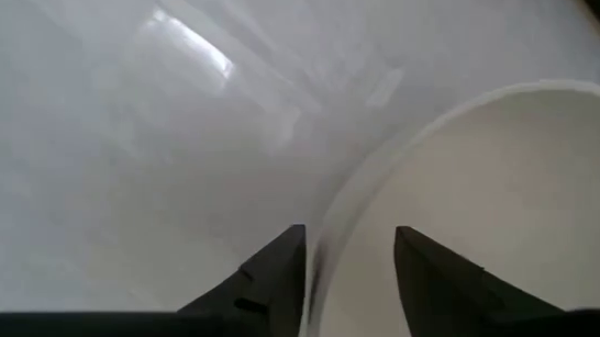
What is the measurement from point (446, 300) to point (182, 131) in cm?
12.2

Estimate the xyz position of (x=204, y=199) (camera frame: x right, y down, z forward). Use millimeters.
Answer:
(-41, 14, 156)

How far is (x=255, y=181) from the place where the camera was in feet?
0.527

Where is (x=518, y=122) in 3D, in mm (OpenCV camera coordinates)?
(83, -18, 132)

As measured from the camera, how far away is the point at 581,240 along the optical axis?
14.6 centimetres

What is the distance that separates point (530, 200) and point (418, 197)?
0.160 feet

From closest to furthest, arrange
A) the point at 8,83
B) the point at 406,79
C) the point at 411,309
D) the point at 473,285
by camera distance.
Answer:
the point at 473,285, the point at 411,309, the point at 8,83, the point at 406,79

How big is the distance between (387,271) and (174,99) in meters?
0.117

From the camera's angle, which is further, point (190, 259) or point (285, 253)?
point (190, 259)

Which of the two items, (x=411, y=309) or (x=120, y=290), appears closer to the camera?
(x=411, y=309)

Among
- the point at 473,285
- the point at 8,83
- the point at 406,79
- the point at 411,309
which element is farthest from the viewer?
the point at 406,79

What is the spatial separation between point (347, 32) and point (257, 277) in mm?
130

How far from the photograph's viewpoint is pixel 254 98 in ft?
0.518

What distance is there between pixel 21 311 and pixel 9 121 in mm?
75

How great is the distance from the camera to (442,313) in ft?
0.230

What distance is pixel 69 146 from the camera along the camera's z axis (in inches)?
5.64

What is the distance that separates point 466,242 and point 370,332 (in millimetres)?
59

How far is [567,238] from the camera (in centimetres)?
14.8

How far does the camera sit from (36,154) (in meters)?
0.141

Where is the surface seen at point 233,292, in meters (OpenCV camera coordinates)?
(-0.012, 0.023, 0.065)

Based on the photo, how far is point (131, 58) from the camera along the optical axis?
5.75 inches

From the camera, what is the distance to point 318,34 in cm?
16.2
